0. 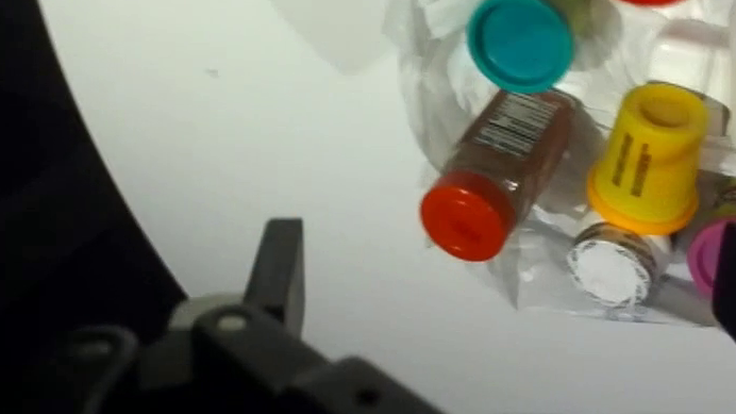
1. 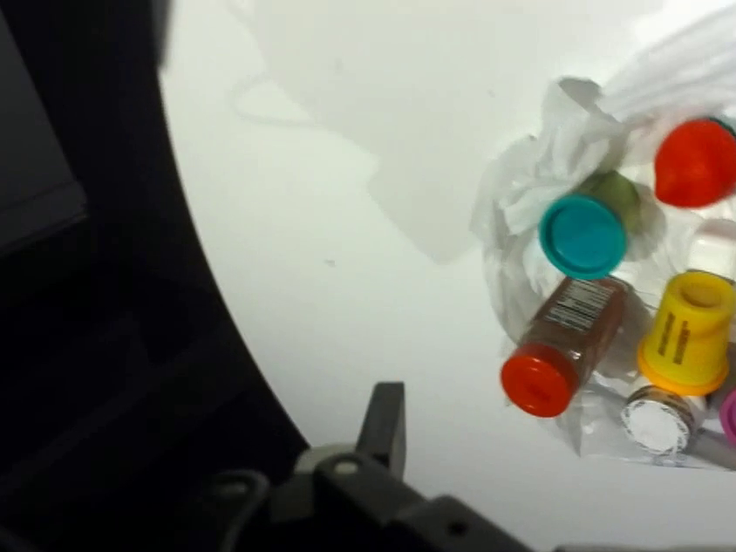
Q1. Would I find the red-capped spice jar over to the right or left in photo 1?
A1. right

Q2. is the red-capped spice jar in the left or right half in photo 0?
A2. right

